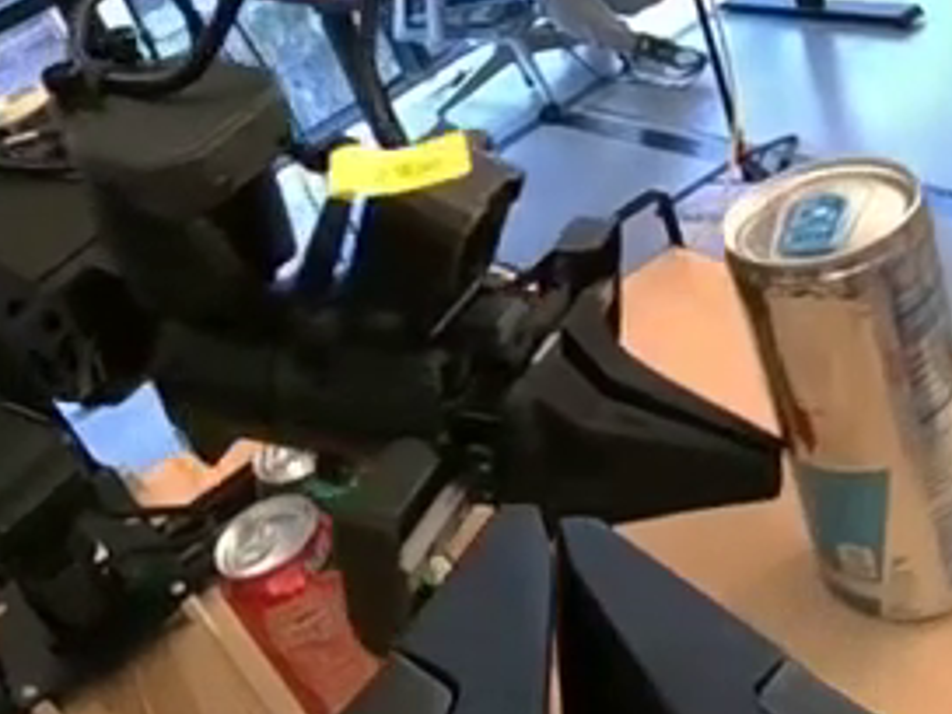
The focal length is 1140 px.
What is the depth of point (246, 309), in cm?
36.1
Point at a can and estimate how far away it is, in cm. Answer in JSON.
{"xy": [831, 232], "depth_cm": 28.9}
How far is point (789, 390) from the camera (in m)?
0.312
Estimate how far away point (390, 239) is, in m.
0.330
